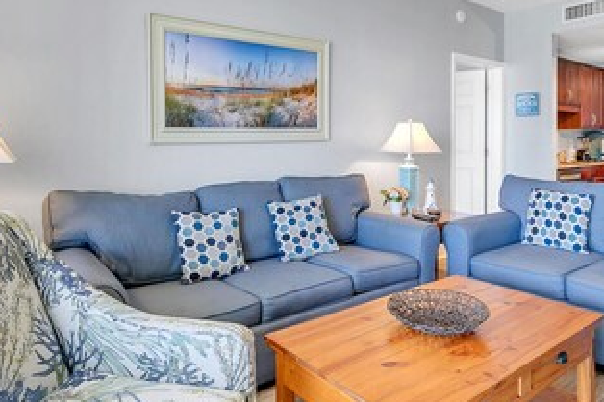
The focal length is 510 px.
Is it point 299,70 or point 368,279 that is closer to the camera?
point 368,279

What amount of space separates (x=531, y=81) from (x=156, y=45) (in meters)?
3.76

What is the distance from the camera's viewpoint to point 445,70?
15.5 feet

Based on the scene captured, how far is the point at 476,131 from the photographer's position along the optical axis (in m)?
5.53

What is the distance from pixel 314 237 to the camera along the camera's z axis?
311 centimetres

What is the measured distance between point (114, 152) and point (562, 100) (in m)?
5.34

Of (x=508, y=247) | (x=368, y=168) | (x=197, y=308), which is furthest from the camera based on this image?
(x=368, y=168)

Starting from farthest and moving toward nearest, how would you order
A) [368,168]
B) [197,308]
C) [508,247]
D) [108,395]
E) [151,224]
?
[368,168], [508,247], [151,224], [197,308], [108,395]

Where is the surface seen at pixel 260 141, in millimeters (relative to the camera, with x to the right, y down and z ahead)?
(-270, -389, 3505)

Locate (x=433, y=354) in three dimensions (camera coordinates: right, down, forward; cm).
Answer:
(44, 51, 163)

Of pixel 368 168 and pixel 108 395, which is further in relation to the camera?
pixel 368 168

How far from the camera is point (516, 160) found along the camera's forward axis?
17.2ft

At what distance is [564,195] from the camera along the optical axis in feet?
10.4

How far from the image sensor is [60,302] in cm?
156

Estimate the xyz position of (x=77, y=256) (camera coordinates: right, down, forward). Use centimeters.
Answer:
(-98, 25, 227)

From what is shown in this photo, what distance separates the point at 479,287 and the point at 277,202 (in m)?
1.34

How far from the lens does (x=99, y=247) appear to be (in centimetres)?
249

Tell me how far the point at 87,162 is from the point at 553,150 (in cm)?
422

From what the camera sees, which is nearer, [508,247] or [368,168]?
[508,247]

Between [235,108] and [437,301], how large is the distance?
6.42 ft

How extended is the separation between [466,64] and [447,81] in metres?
0.60

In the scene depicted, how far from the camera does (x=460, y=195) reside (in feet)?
18.2

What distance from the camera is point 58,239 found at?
8.10 feet
